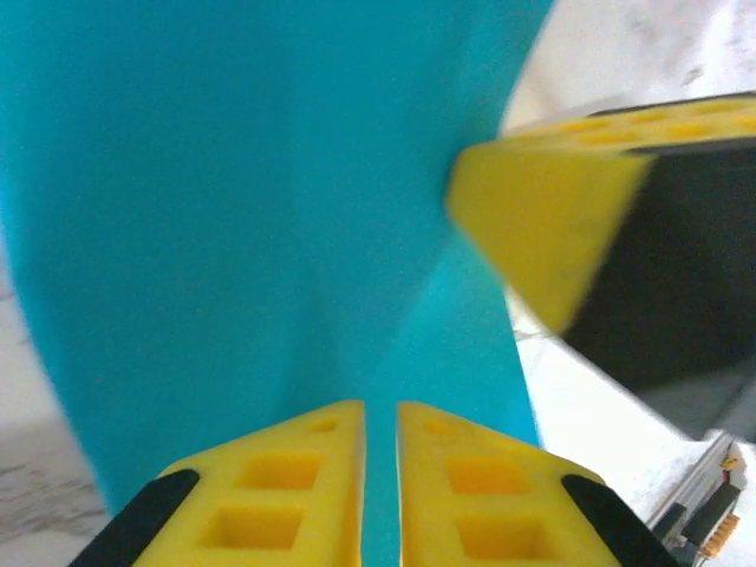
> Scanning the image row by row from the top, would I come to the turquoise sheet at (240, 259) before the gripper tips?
yes
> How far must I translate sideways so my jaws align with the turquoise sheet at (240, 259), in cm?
left by 2.4 cm
